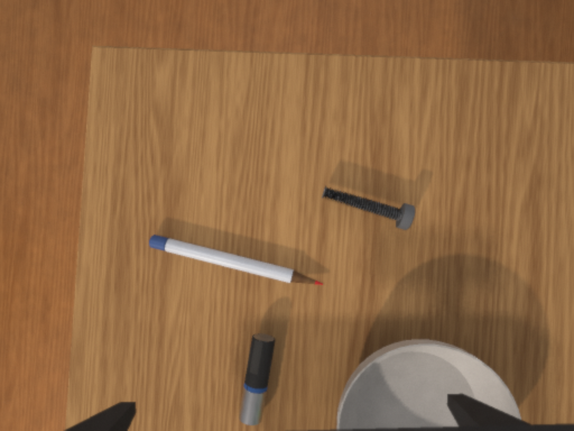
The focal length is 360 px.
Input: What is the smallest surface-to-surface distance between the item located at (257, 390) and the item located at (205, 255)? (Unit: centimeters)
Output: 3
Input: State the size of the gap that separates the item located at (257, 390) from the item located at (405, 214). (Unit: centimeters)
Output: 9
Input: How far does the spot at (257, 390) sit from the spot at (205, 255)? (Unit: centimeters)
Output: 8
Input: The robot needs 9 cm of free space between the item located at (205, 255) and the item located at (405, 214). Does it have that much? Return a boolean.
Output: false
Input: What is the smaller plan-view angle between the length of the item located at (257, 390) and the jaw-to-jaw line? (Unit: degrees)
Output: 79
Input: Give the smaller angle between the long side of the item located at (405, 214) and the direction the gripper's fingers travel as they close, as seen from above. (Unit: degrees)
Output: 19
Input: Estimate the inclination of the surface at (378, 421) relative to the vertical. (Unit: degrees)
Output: 90
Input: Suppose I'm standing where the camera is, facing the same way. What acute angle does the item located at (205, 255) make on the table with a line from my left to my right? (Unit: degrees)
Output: 14
